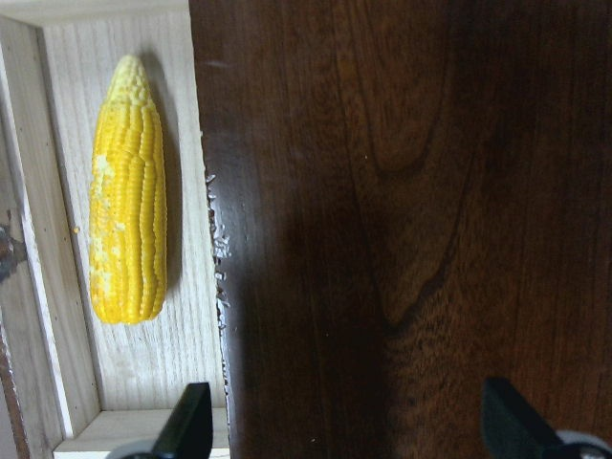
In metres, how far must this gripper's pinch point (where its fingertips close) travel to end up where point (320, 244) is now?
0.097

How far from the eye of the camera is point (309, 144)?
9.21 inches

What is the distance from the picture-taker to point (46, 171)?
32.0 cm

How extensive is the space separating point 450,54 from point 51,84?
279 millimetres

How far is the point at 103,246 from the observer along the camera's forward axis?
292 millimetres

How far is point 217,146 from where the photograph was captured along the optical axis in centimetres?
23.4

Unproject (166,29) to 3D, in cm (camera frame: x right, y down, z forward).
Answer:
(-10.0, -14.2, 31.2)

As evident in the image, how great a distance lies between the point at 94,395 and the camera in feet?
1.172

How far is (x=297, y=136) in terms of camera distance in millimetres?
233

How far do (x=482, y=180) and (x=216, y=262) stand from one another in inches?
5.95

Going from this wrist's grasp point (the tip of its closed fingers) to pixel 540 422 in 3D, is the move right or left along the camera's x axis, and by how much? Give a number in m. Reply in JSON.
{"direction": "right", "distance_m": 0.048}

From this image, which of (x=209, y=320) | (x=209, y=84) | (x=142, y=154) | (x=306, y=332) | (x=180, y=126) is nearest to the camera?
(x=209, y=84)

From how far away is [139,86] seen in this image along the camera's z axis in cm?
29.2

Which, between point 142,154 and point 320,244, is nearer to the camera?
point 320,244

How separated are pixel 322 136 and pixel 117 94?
148mm

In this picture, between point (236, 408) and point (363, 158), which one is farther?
point (236, 408)

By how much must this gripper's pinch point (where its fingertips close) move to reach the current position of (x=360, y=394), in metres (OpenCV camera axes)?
(0.018, 0.038, 0.099)

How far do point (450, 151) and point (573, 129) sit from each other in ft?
0.215

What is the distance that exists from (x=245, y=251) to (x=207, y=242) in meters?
0.103

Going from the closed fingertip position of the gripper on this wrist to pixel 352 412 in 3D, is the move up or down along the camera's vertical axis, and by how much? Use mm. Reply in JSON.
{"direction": "down", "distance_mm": 50}

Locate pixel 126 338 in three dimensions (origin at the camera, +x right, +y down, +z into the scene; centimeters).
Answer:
(-14.6, 8.6, 35.5)

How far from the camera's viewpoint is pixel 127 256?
294 millimetres

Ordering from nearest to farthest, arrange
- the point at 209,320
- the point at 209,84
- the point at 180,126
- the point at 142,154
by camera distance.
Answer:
the point at 209,84
the point at 142,154
the point at 180,126
the point at 209,320

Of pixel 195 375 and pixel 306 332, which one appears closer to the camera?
pixel 306 332

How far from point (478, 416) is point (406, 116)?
0.182 meters

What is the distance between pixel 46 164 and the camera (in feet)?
1.052

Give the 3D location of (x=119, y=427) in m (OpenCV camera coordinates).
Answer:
(-0.146, 0.151, 0.341)
